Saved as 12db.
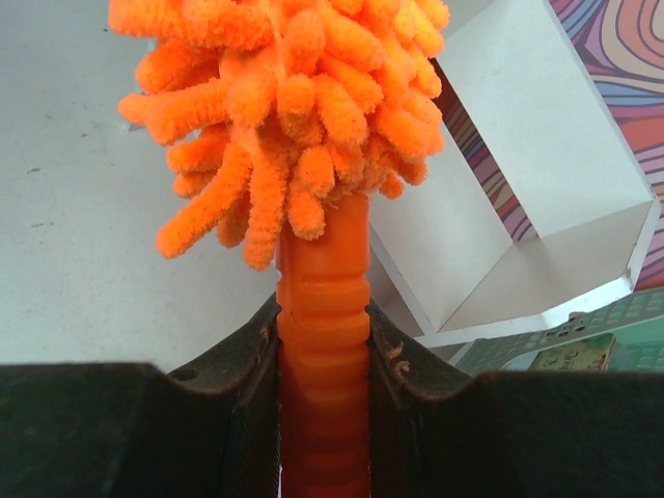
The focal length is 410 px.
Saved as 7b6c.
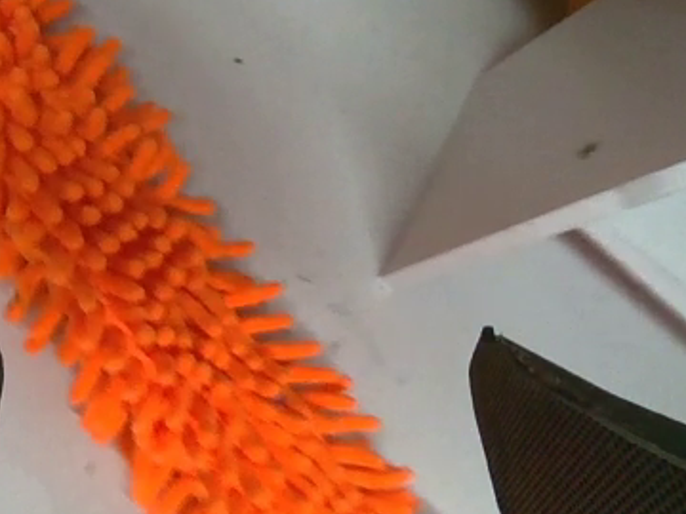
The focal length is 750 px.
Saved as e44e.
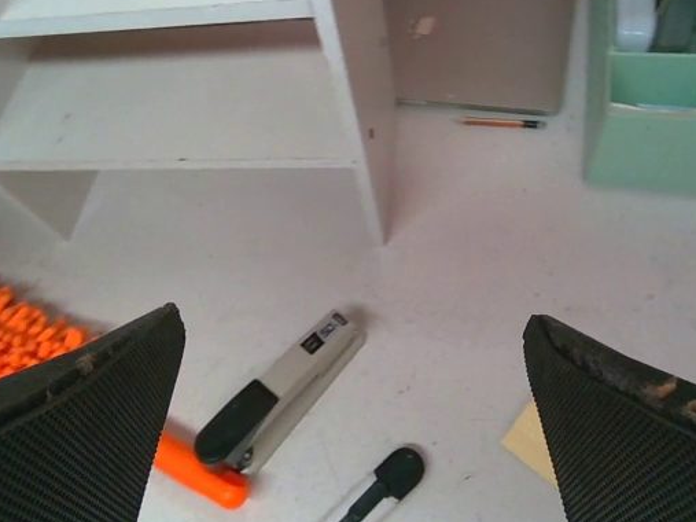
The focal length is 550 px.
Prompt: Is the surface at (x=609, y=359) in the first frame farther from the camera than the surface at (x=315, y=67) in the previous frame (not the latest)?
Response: yes

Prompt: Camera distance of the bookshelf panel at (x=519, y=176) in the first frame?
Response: 33.4 centimeters

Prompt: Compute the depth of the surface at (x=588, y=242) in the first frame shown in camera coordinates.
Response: 27.9 centimeters

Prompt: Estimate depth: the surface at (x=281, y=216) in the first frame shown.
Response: 9.3 centimeters

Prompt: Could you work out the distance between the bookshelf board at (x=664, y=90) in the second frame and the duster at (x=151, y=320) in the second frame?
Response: 19.7 centimeters

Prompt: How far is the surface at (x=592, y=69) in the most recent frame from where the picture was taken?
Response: 49.2 centimeters

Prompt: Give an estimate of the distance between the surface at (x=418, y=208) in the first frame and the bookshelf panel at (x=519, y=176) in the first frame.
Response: 9.4 centimeters

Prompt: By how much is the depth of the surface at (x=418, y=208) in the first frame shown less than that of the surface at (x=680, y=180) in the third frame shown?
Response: 12.0 centimeters

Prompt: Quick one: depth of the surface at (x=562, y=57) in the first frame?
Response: 27.6 centimeters

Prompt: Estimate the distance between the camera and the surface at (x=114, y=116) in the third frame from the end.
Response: 45.5 centimeters

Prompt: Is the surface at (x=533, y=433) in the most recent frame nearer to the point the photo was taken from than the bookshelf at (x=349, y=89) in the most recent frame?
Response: no

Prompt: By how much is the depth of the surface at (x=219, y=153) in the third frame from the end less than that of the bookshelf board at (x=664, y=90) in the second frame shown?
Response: 17.8 centimeters

